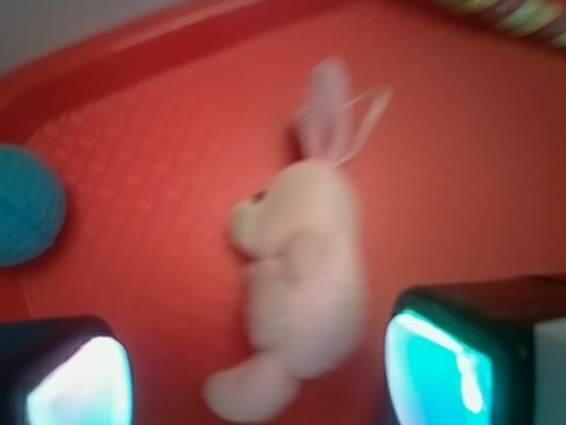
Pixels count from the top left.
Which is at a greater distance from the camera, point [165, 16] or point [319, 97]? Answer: point [165, 16]
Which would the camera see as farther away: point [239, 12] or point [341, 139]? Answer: point [239, 12]
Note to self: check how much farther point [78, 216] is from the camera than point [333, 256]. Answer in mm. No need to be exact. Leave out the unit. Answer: 28
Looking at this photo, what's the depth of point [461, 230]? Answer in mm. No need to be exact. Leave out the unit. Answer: 141
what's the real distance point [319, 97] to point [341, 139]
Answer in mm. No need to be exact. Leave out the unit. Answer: 15
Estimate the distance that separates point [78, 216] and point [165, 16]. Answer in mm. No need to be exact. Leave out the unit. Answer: 84
